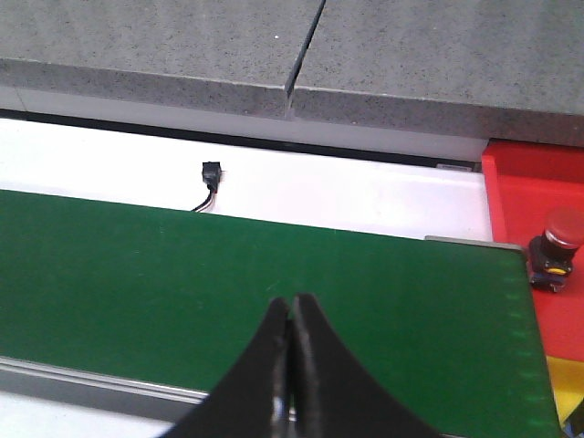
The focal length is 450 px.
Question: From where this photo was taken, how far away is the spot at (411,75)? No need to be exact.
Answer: The depth is 49 centimeters.

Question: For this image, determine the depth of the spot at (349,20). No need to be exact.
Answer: Roughly 58 centimeters from the viewpoint.

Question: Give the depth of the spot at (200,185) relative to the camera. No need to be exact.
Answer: Depth: 51 centimeters.

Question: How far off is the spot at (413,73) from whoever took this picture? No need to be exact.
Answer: Looks like 49 centimeters.

